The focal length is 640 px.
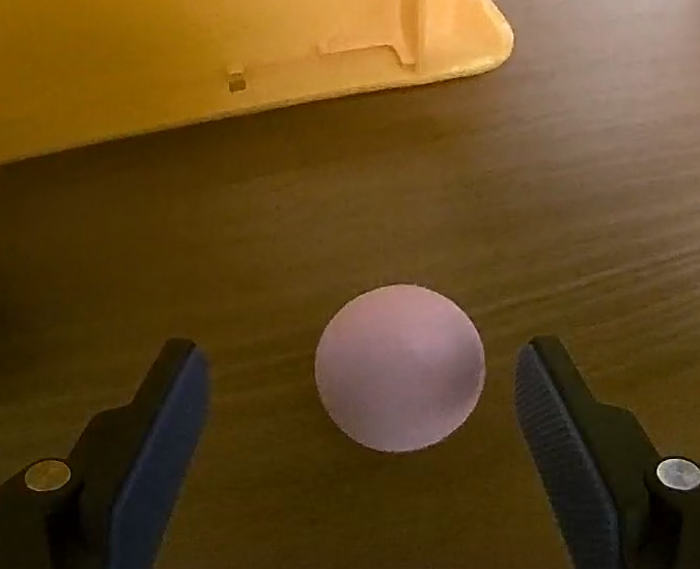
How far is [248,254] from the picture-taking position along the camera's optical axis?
17.7 centimetres

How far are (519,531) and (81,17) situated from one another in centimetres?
17.9

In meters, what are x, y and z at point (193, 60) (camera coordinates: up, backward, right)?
(0.070, -0.190, -0.050)

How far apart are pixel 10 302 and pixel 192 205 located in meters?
0.063

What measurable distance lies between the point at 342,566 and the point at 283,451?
3.1 centimetres

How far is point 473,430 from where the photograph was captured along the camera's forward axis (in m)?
0.147

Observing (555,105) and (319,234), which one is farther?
(555,105)

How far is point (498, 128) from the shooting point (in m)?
0.201

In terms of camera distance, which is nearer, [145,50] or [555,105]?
[145,50]

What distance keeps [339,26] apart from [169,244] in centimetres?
8.7

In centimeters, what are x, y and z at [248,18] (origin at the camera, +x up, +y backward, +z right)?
(8.0, -18.1, -3.2)

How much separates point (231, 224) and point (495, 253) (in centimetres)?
7.5

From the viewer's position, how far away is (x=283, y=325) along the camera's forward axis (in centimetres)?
16.5

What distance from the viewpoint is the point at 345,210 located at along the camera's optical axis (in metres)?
0.185

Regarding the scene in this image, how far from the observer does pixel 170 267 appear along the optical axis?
0.577 ft

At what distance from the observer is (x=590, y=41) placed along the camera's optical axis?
0.227 meters

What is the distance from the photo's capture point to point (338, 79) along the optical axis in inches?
7.70

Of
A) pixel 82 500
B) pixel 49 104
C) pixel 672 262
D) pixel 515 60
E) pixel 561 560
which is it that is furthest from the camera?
pixel 515 60

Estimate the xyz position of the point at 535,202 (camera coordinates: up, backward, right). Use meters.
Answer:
(0.023, -0.183, 0.055)

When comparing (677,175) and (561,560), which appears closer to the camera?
(561,560)

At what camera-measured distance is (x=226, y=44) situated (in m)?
0.188

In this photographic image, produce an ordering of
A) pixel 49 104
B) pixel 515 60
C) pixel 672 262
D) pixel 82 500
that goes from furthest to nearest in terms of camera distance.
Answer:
pixel 515 60, pixel 49 104, pixel 672 262, pixel 82 500

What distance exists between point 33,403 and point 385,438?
9.2cm
